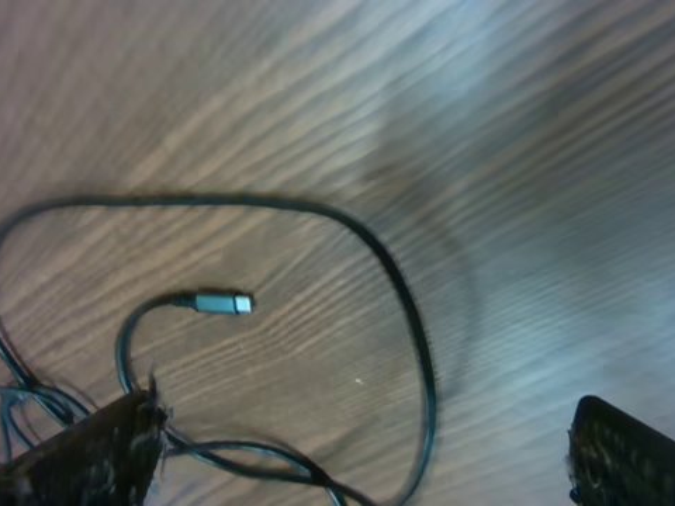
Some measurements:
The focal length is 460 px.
**Question:** Give the pixel coordinates of the silver-tipped plug.
**Answer:** column 221, row 302

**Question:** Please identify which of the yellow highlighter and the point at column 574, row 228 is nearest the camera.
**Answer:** no yellow highlighter in view

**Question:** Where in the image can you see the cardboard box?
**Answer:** no cardboard box visible

